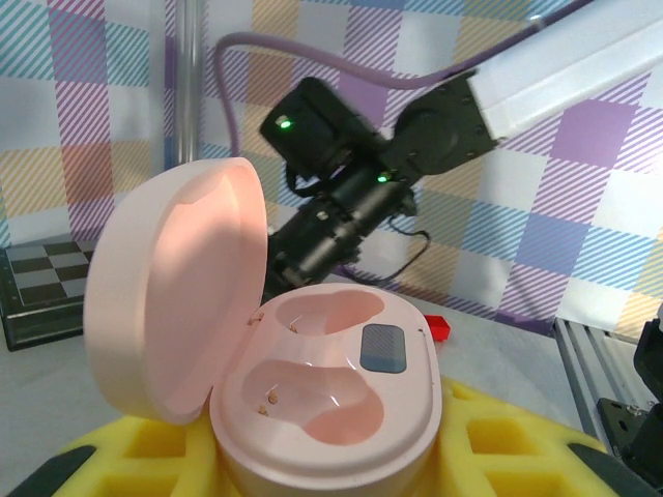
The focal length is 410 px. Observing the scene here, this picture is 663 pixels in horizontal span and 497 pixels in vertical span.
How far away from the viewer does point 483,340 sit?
57.5 cm

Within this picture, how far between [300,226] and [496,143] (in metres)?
0.154

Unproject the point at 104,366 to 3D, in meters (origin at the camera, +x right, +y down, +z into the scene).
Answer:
(-0.028, 0.015, 0.051)

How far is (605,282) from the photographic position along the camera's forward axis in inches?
25.02

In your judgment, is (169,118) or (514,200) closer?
(514,200)

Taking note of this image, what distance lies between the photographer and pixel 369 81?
672 millimetres

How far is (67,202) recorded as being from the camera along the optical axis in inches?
24.05

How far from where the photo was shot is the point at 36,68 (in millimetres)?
523

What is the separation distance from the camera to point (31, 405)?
0.357 metres

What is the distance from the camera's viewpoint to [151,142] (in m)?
0.746

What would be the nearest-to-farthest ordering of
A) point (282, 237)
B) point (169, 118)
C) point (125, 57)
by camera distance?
point (282, 237)
point (125, 57)
point (169, 118)

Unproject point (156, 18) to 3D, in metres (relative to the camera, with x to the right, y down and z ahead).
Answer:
(-0.286, -0.393, 0.682)

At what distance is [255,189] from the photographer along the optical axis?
0.094 meters

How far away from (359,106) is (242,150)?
0.246 m

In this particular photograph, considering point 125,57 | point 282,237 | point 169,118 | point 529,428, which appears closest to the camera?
point 529,428

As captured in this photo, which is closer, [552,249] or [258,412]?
[258,412]

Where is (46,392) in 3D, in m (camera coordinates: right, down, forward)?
(-0.258, 0.132, 0.371)

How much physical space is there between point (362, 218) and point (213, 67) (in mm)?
590

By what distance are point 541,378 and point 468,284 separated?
0.748ft

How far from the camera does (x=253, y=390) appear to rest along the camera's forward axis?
0.069m

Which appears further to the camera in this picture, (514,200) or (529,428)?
(514,200)

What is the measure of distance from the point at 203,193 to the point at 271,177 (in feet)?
2.376

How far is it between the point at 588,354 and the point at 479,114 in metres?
0.472
